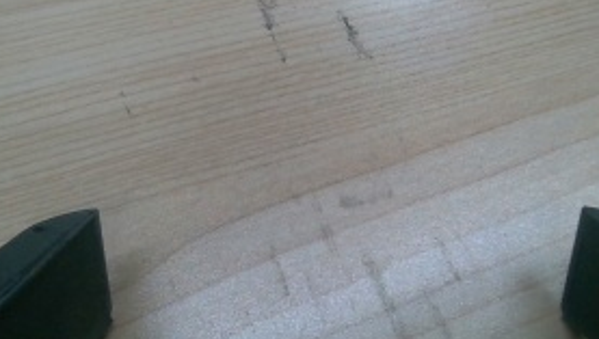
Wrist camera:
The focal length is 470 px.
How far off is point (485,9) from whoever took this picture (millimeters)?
139
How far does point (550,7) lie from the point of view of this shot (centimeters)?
14.0
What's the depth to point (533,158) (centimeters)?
11.5
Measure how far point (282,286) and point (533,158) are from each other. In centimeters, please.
6.8
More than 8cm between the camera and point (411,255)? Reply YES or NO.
YES
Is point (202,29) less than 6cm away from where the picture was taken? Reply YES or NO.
NO
